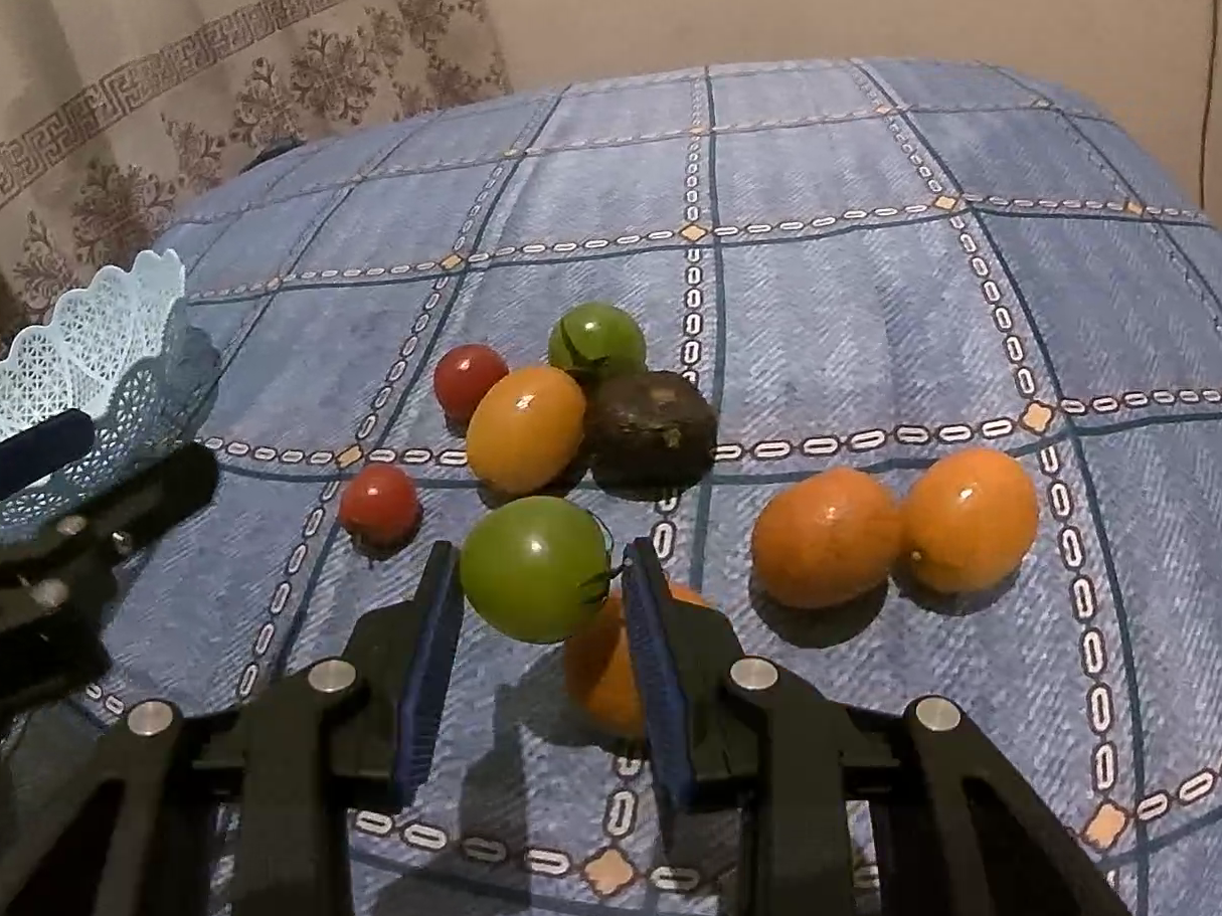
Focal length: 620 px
Under the convention that brightness falls off with distance from the lens in a depth image, which object shows up more dimly, the green fruit at (595, 342) or the green tomato at (534, 564)?
=> the green fruit
If the blue checked cloth at (891, 264) gets towed away from the middle of the image, which side goes last, left or right?
=> left
